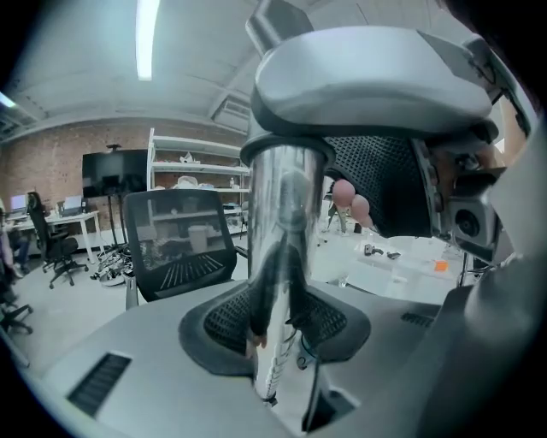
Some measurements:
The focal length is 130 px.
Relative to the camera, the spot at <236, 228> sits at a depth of 295 cm.
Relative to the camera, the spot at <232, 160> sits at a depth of 315 cm.
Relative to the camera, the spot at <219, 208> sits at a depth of 72 cm.
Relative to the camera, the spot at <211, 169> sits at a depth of 247 cm.
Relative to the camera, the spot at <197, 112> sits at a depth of 232 cm.
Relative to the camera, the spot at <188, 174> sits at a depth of 250 cm.
